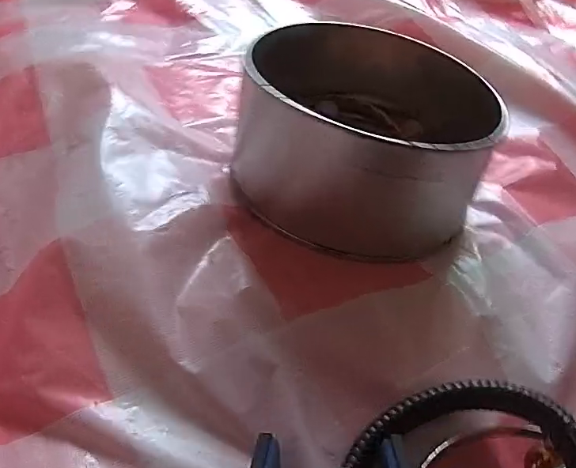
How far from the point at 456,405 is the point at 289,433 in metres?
0.047

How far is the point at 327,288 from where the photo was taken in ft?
0.503

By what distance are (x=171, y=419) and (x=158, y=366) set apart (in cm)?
1.6

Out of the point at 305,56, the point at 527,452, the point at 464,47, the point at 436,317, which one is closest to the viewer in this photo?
the point at 527,452

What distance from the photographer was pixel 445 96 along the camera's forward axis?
19.9 centimetres

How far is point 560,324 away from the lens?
0.507 ft

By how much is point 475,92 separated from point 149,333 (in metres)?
0.153

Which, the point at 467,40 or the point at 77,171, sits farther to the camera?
the point at 467,40

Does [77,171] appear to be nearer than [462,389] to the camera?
No

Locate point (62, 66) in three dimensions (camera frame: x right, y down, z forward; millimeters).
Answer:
(-104, -82, 202)

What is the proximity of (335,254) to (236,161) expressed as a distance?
0.164ft

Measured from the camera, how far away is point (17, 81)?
19.4 cm

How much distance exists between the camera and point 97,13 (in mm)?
276

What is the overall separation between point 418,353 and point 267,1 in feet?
0.887

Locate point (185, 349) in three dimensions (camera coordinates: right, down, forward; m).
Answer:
(-0.029, 0.031, 0.132)

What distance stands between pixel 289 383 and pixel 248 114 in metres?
0.087

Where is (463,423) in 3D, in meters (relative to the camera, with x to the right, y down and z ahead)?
(0.051, 0.053, 0.127)

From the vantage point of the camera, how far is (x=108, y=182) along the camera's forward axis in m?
0.166

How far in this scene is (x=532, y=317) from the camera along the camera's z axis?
155 mm

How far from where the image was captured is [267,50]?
0.184 metres

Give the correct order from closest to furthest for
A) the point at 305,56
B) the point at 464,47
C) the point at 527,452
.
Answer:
1. the point at 527,452
2. the point at 305,56
3. the point at 464,47

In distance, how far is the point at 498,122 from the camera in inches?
6.31

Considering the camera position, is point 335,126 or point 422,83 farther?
point 422,83
